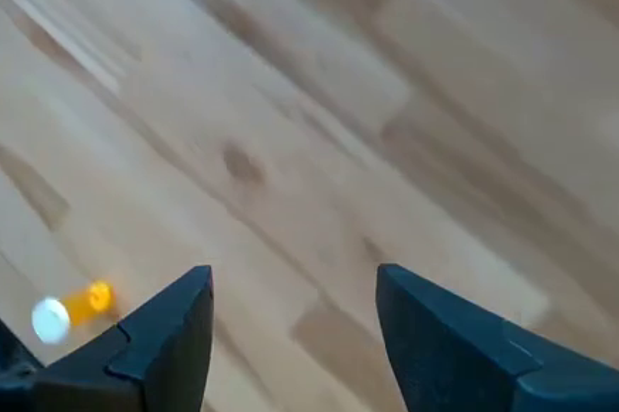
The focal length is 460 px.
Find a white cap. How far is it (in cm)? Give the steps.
Location: (48, 312)
Endpoints: (51, 298), (51, 343)
Size in pixels = 343 - 298 = 45 px
True size ≈ 3.1 cm
Distance from the camera = focal length × true size / size in pixels = 460 × 3.1 / 45 = 31.7 cm
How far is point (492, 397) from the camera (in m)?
0.064
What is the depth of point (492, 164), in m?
0.269
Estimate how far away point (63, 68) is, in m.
0.349
